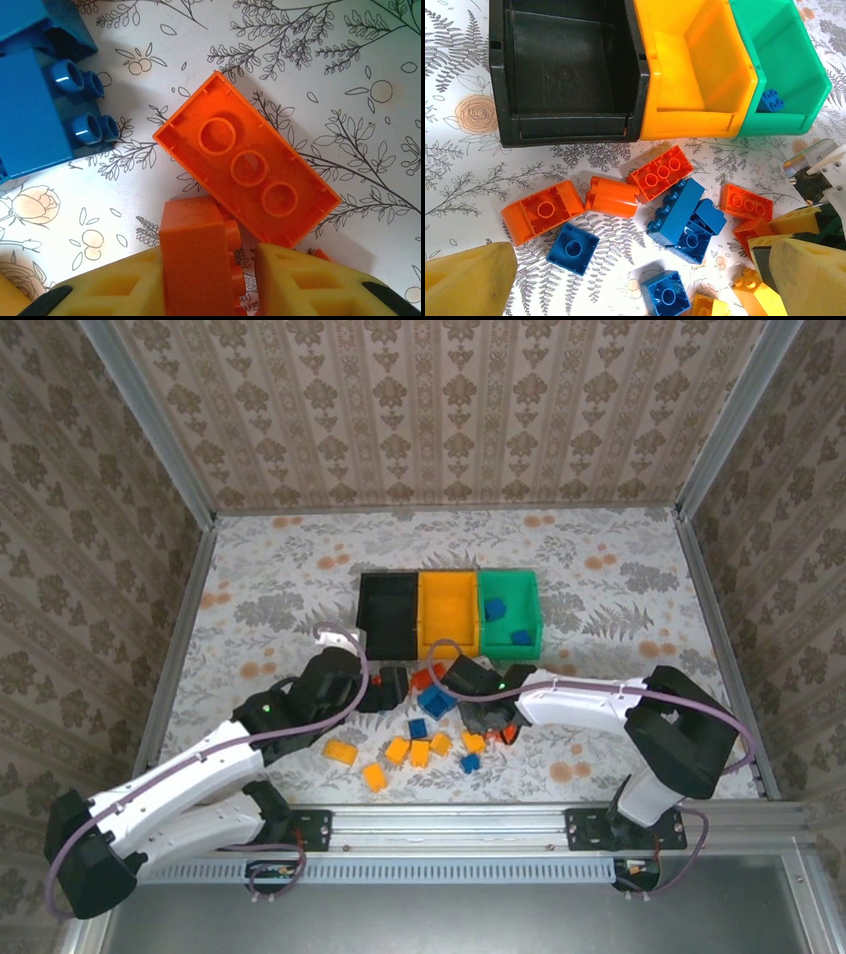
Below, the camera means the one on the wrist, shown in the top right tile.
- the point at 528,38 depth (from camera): 11 in.
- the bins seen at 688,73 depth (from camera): 13 in.
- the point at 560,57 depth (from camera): 11 in.
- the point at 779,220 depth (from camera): 10 in.
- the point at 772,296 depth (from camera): 9 in.
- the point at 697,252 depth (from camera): 9 in.
